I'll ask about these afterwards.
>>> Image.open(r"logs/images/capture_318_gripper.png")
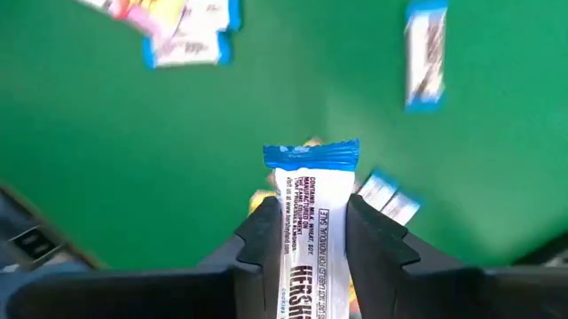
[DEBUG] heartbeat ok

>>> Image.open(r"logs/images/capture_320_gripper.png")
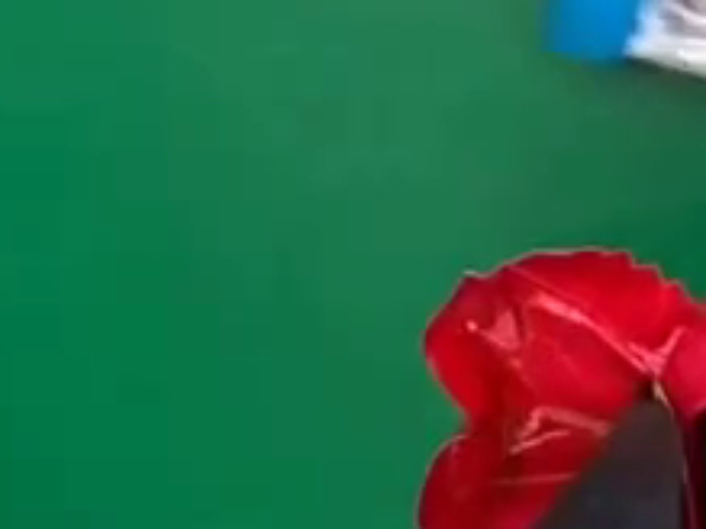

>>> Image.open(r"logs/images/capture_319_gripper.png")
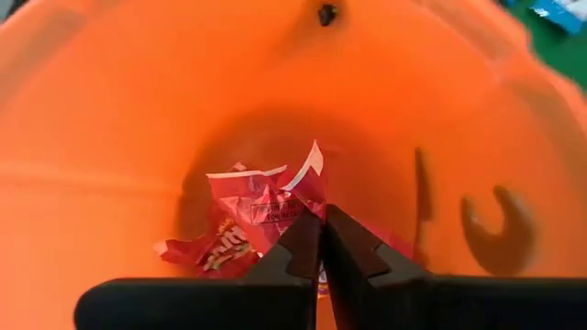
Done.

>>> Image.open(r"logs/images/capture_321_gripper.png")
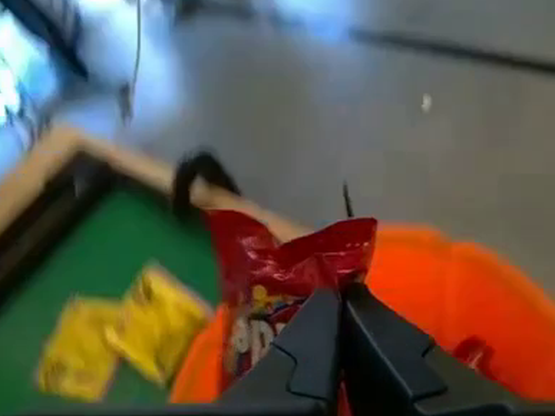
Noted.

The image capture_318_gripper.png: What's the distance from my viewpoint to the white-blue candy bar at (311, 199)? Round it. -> 4 in
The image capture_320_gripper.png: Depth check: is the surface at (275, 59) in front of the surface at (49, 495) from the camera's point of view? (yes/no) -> yes
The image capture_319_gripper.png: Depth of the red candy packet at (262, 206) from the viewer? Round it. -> 4 in
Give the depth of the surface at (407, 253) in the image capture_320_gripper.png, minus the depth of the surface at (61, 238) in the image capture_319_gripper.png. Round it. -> 2 in
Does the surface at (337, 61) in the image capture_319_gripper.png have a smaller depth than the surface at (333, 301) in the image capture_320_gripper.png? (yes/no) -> yes
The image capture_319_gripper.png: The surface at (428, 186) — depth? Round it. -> 6 in
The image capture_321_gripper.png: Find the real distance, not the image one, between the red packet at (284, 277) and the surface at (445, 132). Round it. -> 61 in
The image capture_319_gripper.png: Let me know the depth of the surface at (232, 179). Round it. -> 5 in
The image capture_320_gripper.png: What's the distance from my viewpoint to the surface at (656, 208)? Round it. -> 5 in
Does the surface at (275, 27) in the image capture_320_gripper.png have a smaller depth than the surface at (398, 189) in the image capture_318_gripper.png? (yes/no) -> yes
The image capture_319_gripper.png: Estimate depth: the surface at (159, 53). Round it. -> 4 in
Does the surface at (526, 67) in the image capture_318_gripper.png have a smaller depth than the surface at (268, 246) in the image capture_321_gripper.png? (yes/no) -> no
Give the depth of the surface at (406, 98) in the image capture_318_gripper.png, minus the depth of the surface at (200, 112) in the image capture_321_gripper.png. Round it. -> -68 in
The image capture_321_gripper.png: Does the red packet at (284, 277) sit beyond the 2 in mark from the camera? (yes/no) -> yes
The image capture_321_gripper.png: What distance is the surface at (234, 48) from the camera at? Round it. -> 88 in
